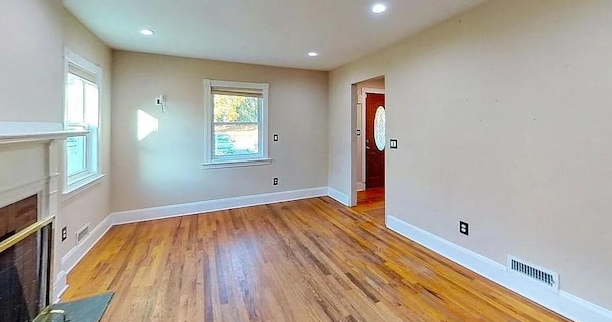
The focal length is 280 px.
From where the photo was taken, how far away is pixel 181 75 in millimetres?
4191

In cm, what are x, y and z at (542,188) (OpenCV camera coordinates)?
(180, 21, 217)

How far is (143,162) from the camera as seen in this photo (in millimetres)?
4042

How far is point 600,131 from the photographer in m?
1.85

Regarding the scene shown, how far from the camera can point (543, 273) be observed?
216 centimetres

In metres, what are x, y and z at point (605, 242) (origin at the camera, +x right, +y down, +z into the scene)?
(1.94, 0.52, 1.85)

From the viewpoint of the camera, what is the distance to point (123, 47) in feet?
12.1

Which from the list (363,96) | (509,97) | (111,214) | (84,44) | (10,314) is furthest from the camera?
(363,96)

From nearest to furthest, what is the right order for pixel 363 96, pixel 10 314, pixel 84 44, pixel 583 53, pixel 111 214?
pixel 10 314 → pixel 583 53 → pixel 84 44 → pixel 111 214 → pixel 363 96

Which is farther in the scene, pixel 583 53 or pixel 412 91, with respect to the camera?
pixel 412 91

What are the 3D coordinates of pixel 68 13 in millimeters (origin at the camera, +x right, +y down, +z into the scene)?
(-2216, -1373, 2561)

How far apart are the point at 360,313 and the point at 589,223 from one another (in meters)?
1.67

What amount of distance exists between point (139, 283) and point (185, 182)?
2.16 metres

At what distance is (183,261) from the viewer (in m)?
2.82

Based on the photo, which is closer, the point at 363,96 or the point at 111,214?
the point at 111,214

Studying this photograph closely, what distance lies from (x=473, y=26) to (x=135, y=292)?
3.76m

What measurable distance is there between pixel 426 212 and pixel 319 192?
2.54 metres

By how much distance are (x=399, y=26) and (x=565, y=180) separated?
2.06 m

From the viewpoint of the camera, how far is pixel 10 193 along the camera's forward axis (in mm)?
1563

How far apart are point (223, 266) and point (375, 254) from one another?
61.8 inches

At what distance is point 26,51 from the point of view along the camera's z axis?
1748 millimetres

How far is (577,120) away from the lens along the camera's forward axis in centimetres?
196

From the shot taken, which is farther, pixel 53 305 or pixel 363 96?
pixel 363 96
